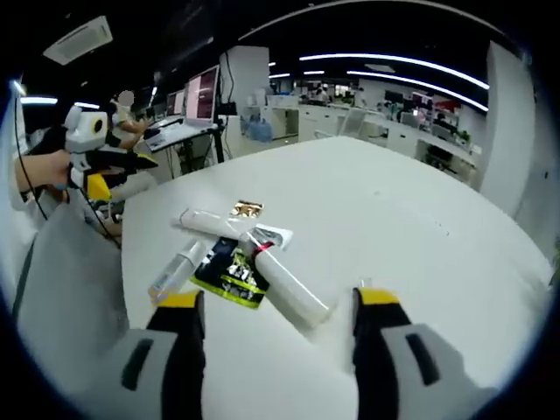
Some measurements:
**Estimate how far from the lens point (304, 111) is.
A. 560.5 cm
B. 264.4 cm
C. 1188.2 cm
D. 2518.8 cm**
B

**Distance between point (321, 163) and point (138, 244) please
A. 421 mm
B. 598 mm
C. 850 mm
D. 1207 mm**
B

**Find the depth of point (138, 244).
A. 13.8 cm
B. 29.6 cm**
B

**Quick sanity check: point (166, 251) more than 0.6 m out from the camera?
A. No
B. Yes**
A

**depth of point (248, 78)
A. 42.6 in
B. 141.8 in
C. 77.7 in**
B

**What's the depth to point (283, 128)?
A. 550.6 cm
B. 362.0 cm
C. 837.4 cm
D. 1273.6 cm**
B

